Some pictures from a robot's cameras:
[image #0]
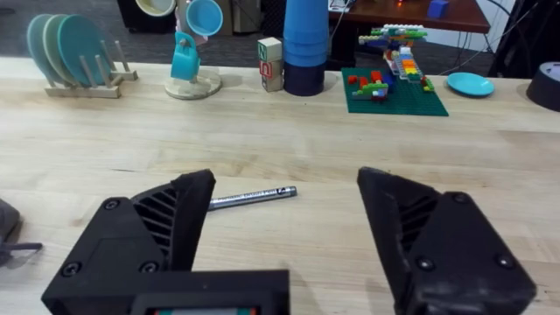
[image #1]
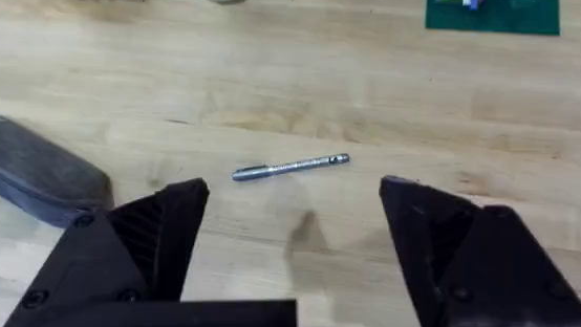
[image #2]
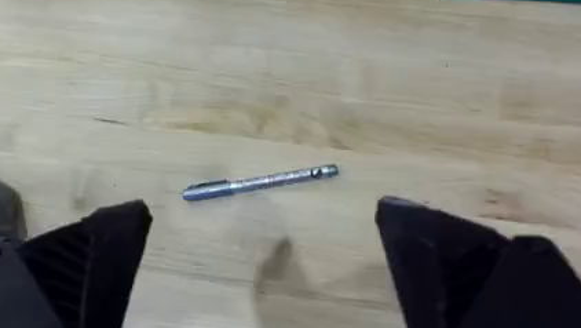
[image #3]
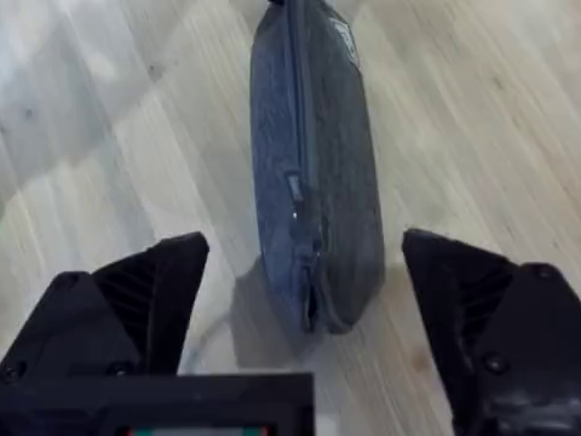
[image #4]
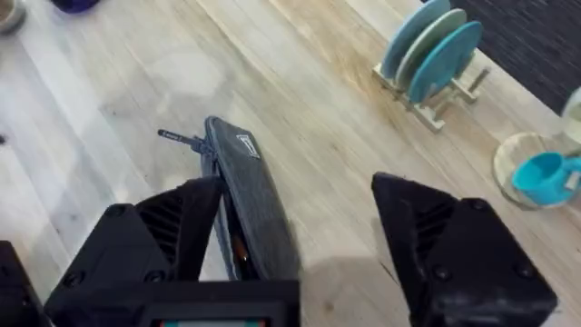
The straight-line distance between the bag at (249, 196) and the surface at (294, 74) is 22 centimeters.
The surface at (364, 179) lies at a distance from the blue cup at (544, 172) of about 20 centimeters.
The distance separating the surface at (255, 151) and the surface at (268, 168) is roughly 4 centimeters.
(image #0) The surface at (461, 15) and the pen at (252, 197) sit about 125 centimeters from each other.
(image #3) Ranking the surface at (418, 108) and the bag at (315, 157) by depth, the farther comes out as the surface at (418, 108).
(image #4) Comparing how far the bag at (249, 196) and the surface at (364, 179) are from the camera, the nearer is the bag at (249, 196).
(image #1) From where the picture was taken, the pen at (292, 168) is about 46 centimeters away.
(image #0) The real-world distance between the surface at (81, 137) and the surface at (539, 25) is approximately 204 centimeters.
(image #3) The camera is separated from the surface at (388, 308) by 31 centimeters.
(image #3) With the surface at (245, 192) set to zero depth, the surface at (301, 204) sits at -11 centimeters.
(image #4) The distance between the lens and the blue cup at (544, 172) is 37 centimeters.
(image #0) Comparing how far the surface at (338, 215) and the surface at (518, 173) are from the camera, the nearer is the surface at (338, 215).
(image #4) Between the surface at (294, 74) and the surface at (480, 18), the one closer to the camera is the surface at (294, 74).
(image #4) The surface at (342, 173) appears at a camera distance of 45 centimeters.
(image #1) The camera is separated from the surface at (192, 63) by 52 centimeters.
